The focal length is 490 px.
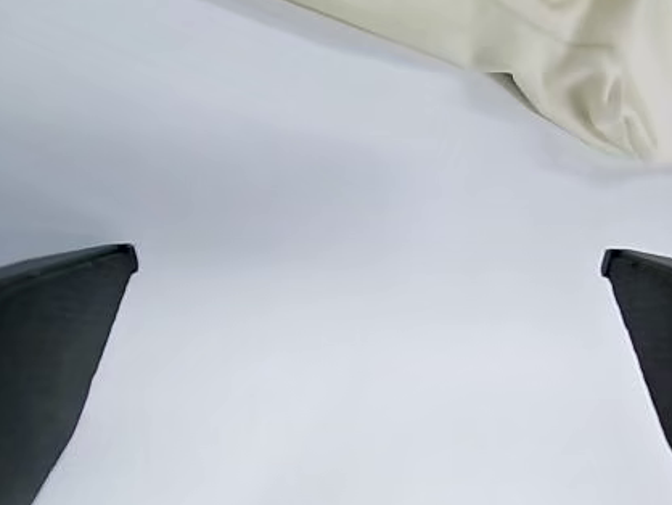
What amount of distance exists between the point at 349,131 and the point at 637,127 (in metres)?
0.16

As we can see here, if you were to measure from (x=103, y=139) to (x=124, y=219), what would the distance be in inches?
0.65

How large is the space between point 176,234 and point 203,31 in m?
0.05

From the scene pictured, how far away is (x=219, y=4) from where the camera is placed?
0.363ft

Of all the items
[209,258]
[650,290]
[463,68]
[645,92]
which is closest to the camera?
[650,290]

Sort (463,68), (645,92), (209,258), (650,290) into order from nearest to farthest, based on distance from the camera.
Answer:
(650,290) → (209,258) → (463,68) → (645,92)

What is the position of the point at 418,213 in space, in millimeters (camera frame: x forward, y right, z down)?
(149, 26, -12)

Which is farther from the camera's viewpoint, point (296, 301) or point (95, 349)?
point (296, 301)

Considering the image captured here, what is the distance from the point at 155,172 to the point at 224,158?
16 millimetres

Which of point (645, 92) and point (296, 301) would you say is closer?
point (296, 301)

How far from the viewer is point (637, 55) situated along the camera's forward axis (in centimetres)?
20.4

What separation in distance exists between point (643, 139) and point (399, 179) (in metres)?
0.15

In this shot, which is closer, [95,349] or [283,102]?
[95,349]

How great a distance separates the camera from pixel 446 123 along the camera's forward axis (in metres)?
0.15

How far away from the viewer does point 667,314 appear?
7.7cm

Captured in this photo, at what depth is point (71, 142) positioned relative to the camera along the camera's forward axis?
98mm

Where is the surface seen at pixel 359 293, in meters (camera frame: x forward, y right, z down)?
(0.137, 0.007, 0.011)

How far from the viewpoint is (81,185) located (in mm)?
99

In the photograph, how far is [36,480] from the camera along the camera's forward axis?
0.246 feet

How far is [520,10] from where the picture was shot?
163 mm

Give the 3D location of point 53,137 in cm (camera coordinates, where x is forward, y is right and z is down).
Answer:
(9.6, -5.3, -2.2)

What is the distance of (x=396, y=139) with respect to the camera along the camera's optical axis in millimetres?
142
